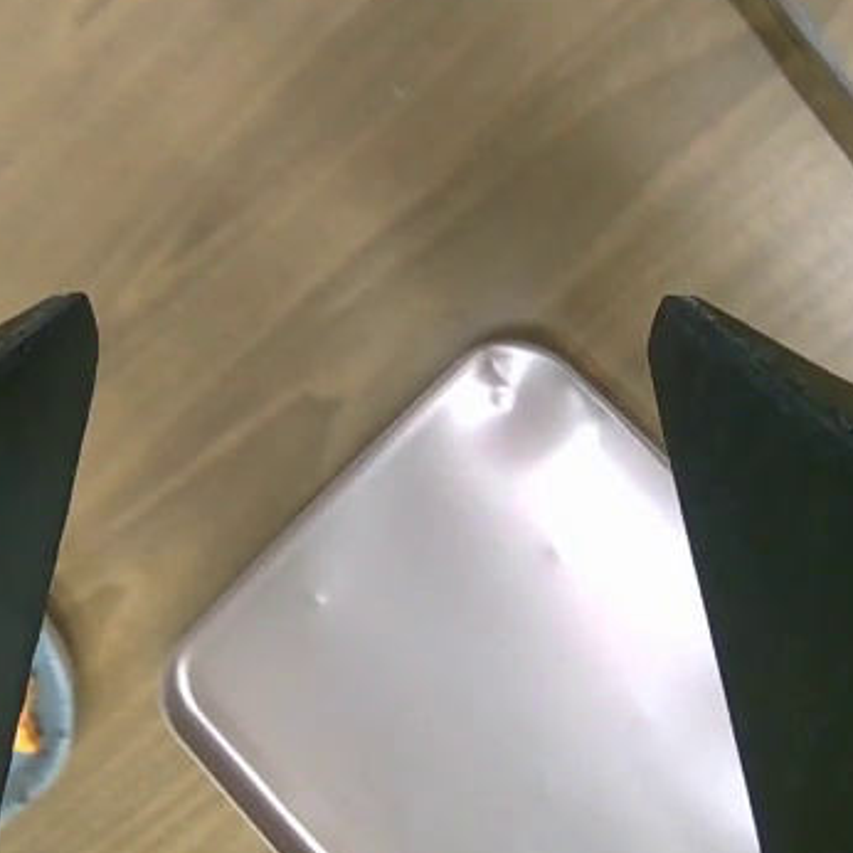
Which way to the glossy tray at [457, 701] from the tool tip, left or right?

Right

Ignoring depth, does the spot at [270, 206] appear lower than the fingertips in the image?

No

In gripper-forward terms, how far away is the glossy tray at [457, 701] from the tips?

1.1 cm

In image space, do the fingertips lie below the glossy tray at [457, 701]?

No

